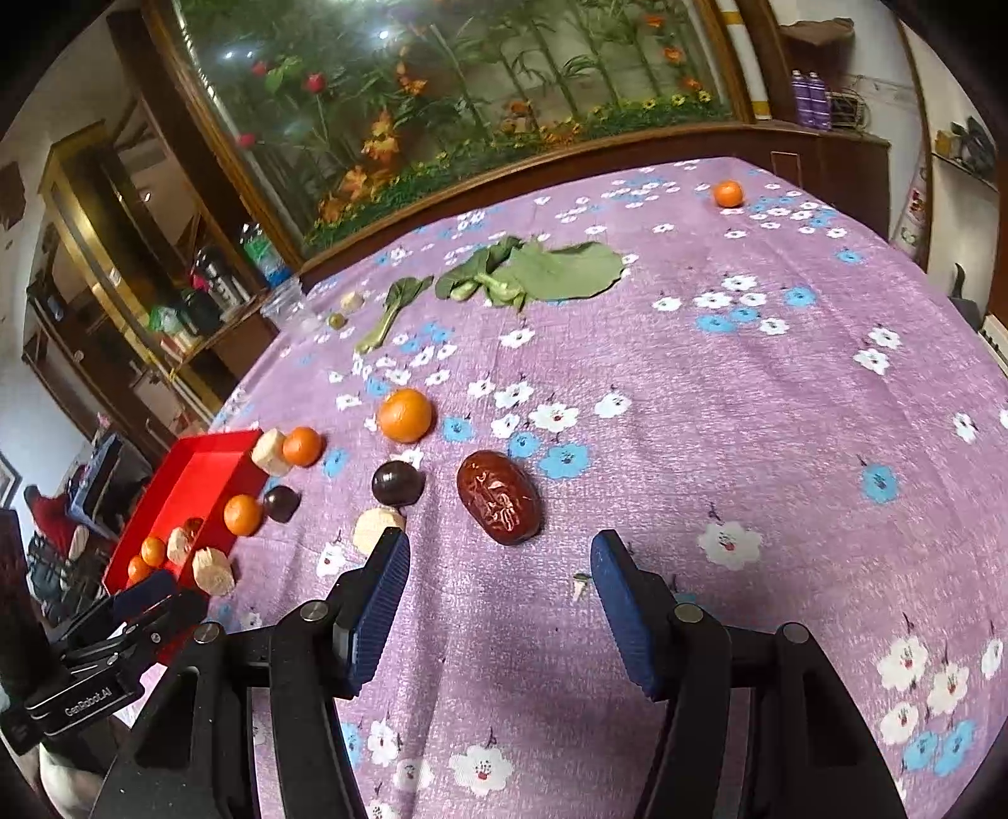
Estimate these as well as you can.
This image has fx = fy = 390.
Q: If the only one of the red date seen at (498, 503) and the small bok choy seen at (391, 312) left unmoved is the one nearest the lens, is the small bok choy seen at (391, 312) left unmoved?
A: no
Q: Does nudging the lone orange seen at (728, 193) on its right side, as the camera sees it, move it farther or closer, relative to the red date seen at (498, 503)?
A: closer
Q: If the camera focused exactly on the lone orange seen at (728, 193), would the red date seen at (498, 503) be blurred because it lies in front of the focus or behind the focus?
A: in front of the focus
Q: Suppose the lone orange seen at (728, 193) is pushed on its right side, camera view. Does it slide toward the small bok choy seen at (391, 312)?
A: yes
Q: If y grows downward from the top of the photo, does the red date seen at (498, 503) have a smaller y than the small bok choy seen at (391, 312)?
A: no
